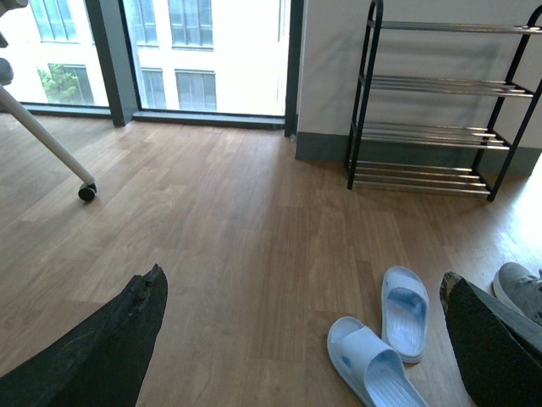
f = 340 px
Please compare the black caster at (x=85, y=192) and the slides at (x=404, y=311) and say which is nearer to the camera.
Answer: slides
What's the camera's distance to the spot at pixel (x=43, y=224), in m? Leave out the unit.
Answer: 0.964
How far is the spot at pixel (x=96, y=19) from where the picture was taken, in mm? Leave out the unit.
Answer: 1496
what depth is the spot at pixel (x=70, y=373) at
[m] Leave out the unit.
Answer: 0.060
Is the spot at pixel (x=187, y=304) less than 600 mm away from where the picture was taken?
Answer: Nope.
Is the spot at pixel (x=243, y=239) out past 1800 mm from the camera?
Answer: Nope.
